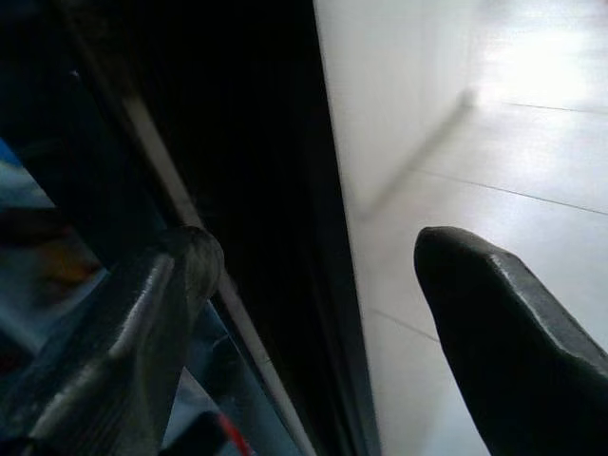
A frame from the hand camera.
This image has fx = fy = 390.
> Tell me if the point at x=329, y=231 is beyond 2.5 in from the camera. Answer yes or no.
Yes.
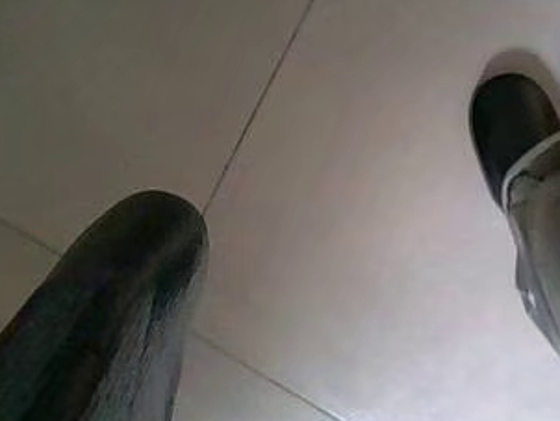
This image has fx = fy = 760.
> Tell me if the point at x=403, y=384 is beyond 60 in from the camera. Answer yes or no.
No.
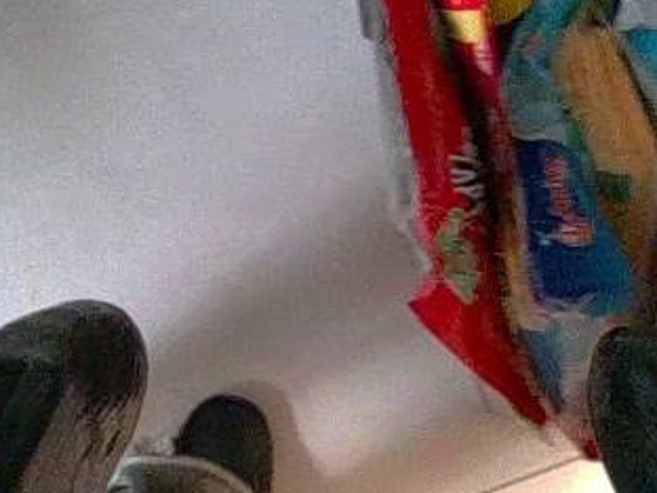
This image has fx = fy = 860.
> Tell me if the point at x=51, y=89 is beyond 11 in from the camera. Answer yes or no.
Yes.
